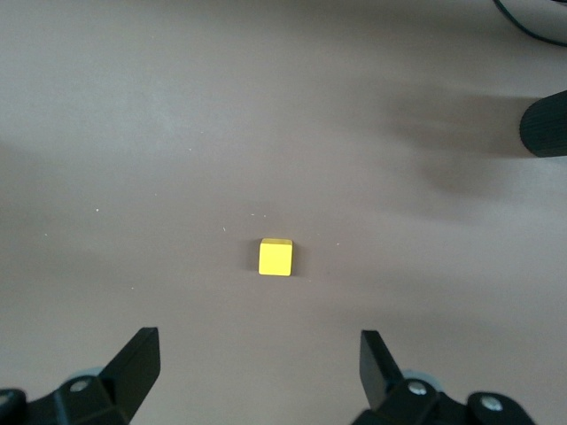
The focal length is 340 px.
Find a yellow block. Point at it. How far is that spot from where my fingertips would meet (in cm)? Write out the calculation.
Where the fingertips would meet: pixel (263, 338), depth ≈ 16.4 cm
Yellow block: pixel (275, 250), depth ≈ 52.6 cm
Forward = object depth - fingertip depth = 52.6 - 16.4 = 36.2 cm
Right of the fingertips ≈ -0.6 cm
Down from the fingertips ≈ -0.4 cm
Total distance = √(forward² + right² + down²) = √(36.2² + (-0.6)² + (-0.4)²) = 36.2 cm
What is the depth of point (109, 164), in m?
0.570
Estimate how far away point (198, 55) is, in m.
0.547
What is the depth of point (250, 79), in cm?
54.9
